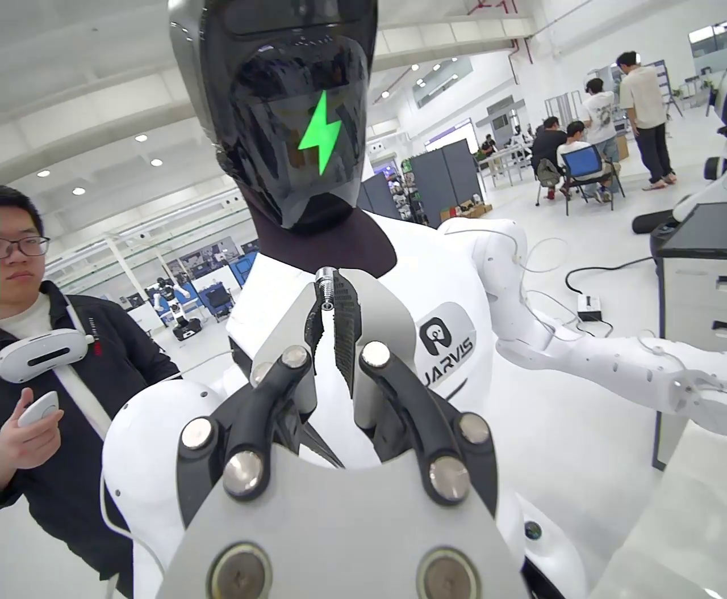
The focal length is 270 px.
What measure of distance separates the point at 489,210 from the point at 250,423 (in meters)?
4.819

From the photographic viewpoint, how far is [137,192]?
4909 mm

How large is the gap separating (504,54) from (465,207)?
4250mm

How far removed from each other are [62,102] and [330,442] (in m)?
5.262

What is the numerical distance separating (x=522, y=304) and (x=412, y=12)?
605.3 centimetres

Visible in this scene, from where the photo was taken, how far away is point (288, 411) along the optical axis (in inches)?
3.14

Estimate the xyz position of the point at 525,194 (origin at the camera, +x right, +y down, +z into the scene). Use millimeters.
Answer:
(2796, -1517, 4131)

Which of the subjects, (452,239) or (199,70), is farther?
(452,239)

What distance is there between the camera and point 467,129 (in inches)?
222.26

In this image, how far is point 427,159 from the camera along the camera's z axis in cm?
395.5

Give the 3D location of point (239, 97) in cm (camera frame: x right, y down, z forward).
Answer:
(-7.9, -14.1, 19.5)

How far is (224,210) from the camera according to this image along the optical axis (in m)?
5.212

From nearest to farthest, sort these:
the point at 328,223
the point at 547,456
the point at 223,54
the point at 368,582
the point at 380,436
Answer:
the point at 368,582 → the point at 380,436 → the point at 223,54 → the point at 328,223 → the point at 547,456

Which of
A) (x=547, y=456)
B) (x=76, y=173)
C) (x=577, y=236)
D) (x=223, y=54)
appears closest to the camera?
(x=223, y=54)

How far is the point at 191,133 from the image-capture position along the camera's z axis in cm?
424.1

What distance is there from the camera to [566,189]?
2.768m

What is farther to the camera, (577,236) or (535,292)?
(577,236)

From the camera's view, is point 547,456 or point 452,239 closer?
point 452,239

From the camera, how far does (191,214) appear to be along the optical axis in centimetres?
514.5

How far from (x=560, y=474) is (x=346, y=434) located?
1247 mm

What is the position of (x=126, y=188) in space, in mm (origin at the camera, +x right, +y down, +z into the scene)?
(-4017, -1872, 4871)

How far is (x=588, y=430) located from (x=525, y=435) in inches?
9.85

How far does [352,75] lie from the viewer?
21.6 centimetres
